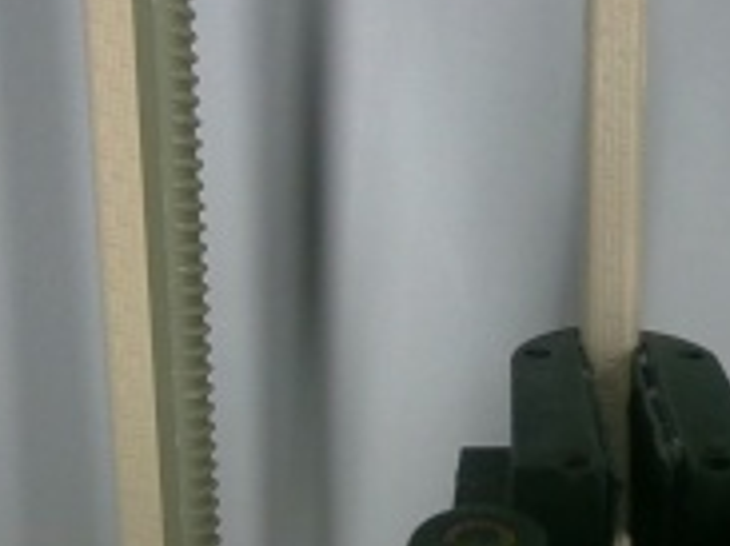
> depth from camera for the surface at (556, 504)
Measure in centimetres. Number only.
7.0
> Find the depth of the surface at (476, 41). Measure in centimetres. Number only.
15.6
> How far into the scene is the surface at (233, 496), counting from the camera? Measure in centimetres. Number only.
15.5
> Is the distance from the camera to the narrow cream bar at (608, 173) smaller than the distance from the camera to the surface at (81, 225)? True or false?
True.
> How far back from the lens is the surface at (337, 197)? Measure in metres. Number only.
0.155
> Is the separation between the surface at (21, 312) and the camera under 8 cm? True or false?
False.
